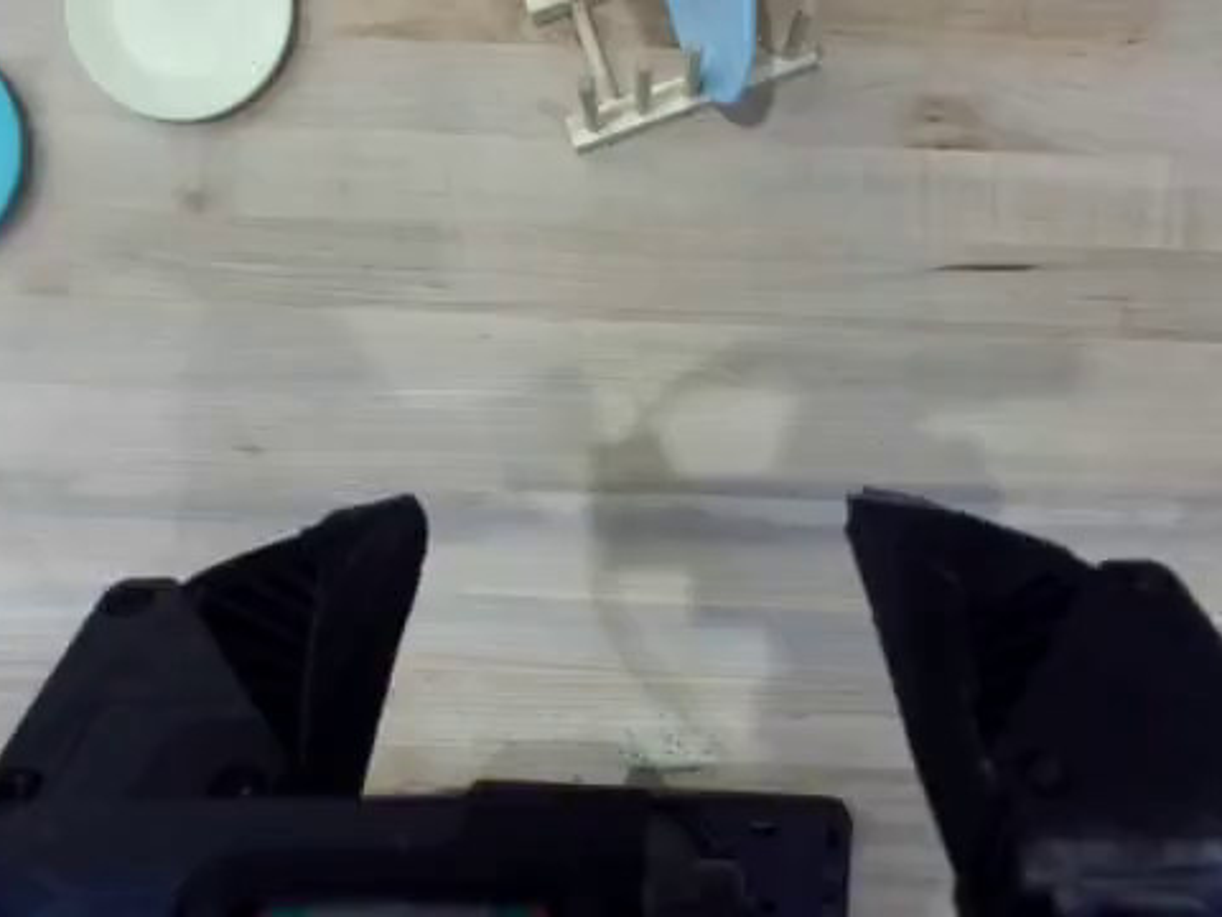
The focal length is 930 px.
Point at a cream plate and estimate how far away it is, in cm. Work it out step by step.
Pixel: (179, 54)
Edges: (82, 61), (281, 61)
Apparent size = 281 − 82 = 199 px
Real size ≈ 10.2 cm
Distance = focal length × real size ÷ apparent size = 930 × 10.2 ÷ 199 = 47.7 cm
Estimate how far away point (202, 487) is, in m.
0.486
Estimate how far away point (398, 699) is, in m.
0.489
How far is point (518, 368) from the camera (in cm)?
47.9
